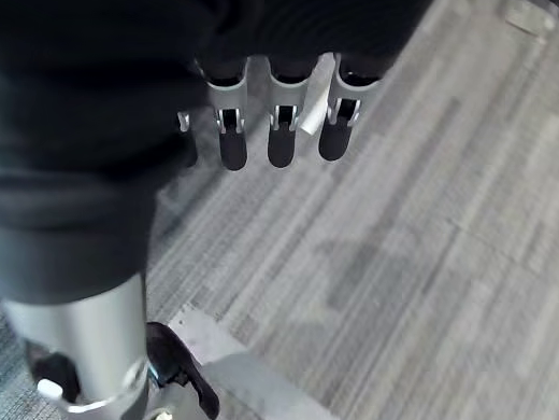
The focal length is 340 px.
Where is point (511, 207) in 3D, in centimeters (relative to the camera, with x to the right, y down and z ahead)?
(46.6, -0.3, 73.9)

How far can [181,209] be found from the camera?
65.1 cm

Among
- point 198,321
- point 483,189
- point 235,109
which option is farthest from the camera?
point 483,189

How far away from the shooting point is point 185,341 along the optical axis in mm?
576

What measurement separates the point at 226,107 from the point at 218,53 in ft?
0.31

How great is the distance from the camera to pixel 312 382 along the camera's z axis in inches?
23.09

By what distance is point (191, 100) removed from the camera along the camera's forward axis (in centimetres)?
6.6

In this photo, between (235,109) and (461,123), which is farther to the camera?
(461,123)

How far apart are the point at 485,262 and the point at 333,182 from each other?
0.33 metres

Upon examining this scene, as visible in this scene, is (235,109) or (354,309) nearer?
(235,109)

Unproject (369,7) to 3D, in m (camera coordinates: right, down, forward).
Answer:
(0.017, -0.040, 0.072)

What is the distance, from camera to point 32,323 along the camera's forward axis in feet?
0.22

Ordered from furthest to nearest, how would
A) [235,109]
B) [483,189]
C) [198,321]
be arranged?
[483,189], [198,321], [235,109]

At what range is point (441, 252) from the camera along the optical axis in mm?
688

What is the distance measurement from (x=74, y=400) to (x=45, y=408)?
2.008 ft

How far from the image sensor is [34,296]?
63mm

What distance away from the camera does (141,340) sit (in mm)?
94

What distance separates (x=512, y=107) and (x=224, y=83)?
2.845ft

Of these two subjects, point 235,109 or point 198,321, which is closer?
point 235,109

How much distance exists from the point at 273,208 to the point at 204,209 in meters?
0.14

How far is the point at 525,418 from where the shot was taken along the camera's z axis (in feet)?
2.02

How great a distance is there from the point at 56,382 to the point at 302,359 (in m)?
0.57

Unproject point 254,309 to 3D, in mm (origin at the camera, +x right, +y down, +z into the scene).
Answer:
(-47, 183, 611)
